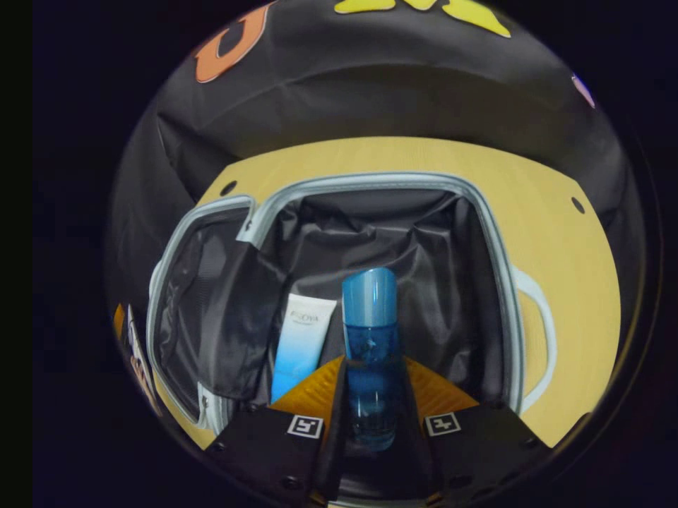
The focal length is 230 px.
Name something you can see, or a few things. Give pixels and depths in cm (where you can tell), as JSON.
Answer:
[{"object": "white-and-blue tube", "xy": [298, 343]}, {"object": "open suitcase", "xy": [470, 233], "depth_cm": 18.6}, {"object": "blue bottle", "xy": [370, 353], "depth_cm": 11.6}]

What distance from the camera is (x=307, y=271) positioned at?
0.838ft

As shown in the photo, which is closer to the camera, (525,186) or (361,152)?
(525,186)

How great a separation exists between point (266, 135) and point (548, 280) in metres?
0.743

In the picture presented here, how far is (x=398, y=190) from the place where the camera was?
213 mm

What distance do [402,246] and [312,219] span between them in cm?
11.8

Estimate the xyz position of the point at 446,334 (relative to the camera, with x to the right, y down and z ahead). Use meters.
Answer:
(0.103, 0.092, 0.184)

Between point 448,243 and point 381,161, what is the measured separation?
0.245 meters

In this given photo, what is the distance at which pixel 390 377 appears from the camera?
0.342 feet

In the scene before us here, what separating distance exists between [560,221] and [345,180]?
36.9cm

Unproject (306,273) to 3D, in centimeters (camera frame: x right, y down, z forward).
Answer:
(-3.8, 2.6, 25.5)

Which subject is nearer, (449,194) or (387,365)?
(387,365)

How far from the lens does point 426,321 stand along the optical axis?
0.196m

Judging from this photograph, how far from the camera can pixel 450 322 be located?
0.190m

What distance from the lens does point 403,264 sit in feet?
0.757

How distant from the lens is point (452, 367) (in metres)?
0.165

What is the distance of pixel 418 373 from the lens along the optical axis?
10.6cm

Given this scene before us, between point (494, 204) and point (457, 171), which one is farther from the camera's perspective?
point (457, 171)
